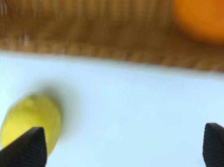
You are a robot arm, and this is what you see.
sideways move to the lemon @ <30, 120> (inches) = left 4.0
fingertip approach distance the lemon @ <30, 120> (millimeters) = 116
